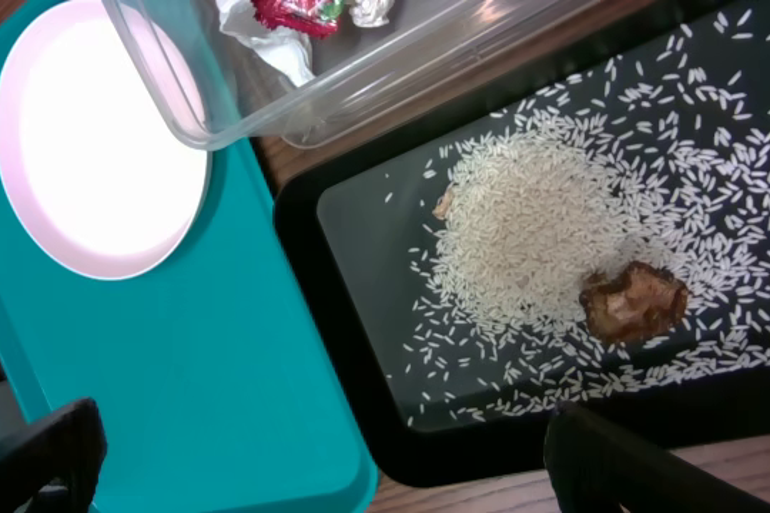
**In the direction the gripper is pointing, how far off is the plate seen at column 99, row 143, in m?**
~0.262 m

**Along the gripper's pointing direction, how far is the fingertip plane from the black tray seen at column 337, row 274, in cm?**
~18.8 cm

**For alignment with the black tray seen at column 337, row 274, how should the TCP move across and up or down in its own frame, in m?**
Right: 0.008 m and down: 0.061 m

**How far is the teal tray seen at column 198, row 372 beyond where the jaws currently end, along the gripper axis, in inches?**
~8.1 in

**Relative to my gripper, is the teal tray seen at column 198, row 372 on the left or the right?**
Left

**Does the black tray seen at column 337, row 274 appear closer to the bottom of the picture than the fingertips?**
No

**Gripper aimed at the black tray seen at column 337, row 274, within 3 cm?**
No

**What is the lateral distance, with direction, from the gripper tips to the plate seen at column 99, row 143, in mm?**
Left: 163 mm

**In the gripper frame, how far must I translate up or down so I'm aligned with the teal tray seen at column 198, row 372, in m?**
Down: 0.153 m

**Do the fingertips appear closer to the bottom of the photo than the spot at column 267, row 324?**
Yes

